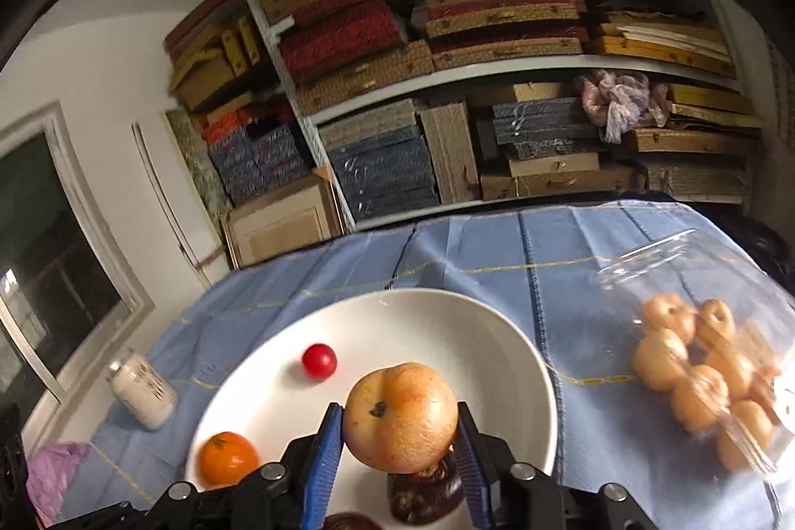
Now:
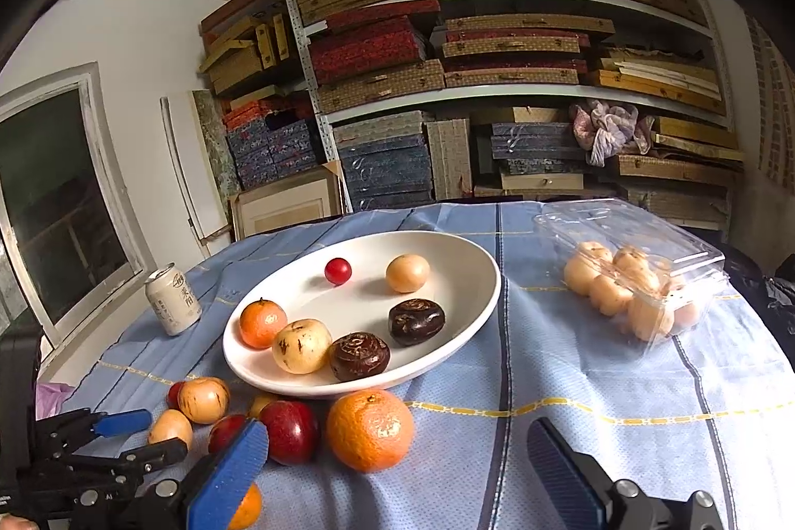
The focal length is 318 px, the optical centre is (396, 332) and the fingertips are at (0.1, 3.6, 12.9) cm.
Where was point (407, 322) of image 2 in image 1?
[414, 507]
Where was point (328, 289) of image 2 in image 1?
[309, 387]
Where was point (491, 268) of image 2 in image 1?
[534, 370]
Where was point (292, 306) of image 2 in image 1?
[264, 416]
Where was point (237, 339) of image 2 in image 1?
[201, 476]
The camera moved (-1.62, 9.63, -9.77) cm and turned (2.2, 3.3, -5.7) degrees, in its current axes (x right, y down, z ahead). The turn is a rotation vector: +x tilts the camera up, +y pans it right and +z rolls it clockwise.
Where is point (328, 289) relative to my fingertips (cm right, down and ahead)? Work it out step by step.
In image 1: (309, 387)
Lens distortion: small
Without the rotation = (309, 387) rotated by (-2.2, -3.3, 5.7) degrees = (282, 391)
Parallax in y = 391 - 289 = 102 px
Pixels from centre = 391 - 332 = 59 px
Depth = (focal length * move down - pixels from centre * move ahead) / parallax = (318 * 9.63 - 59 * (-9.77)) / 102 = (3062.34 - (-576.43)) / 102 = 3638.77 / 102 = 35.7 cm
Right of the camera ≈ -7.7 cm
Down from the camera ≈ -5.0 cm
From the fingertips = (right, down, depth) - fingertips = (-7.7, -5.0, 35.7) - (0.1, 3.6, 12.9) = (-7.8, -8.6, 22.8) cm
Between the fingers? no
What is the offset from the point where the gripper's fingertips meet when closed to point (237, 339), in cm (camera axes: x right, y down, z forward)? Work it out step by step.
In image 1: (201, 476)
Lens distortion: too large to triangulate
Depth by eye ≈ 26.8 cm
Right of the camera ≈ -14.7 cm
Down from the camera ≈ 0.6 cm
From the fingertips = (right, down, depth) - fingertips = (-14.7, 0.6, 26.8) - (0.1, 3.6, 12.9) = (-14.8, -3.0, 13.9) cm
Between the fingers? no
